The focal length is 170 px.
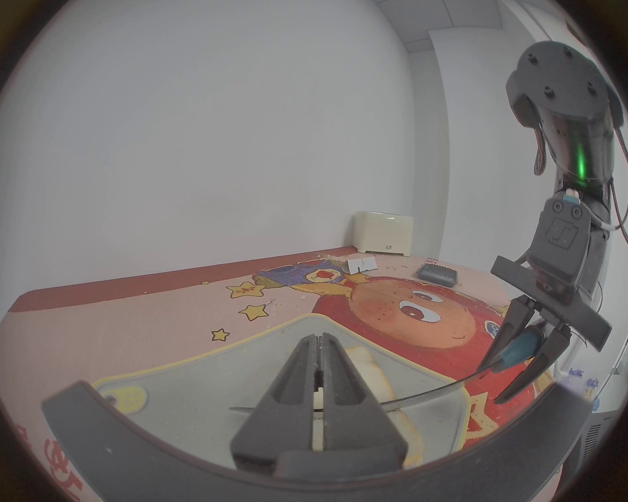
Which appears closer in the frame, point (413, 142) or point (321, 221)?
point (321, 221)

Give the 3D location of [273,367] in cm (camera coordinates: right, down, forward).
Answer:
(-3.6, 10.3, 13.2)

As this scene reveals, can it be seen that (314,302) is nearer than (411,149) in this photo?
Yes

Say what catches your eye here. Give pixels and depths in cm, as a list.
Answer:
- small white block (361, 265): 42.2 cm

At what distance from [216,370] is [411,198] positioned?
59.00 inches

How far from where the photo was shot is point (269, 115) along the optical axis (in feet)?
1.241

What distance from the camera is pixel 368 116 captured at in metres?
0.671

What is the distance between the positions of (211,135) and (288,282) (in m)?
0.364

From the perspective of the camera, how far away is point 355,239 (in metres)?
0.699

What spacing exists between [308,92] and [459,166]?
3.798 feet

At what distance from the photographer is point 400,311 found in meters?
0.244

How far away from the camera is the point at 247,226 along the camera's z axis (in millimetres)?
413

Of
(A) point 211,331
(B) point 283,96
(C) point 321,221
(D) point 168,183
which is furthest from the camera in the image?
(C) point 321,221

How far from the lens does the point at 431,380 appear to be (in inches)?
4.49

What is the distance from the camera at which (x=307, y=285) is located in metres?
0.321

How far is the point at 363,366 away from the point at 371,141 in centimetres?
88.8

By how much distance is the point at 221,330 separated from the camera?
0.556ft

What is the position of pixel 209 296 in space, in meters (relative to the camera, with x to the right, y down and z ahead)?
(-0.160, 0.071, 0.235)
